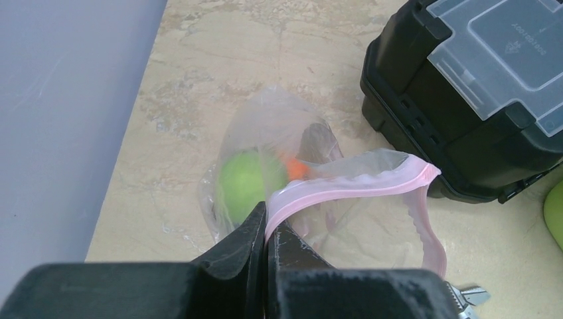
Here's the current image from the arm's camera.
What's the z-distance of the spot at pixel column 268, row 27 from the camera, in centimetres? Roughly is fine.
49cm

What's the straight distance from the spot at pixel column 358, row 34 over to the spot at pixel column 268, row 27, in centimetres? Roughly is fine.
15cm

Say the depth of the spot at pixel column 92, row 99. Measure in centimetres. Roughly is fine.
41cm

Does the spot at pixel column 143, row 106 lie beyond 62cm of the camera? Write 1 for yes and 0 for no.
0

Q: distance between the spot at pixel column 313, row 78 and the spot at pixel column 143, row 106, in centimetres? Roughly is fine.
28cm

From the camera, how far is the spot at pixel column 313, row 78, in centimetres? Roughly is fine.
46cm

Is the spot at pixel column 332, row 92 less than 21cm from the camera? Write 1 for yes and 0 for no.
0

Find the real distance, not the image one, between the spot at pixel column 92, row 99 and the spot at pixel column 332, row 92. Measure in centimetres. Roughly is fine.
36cm

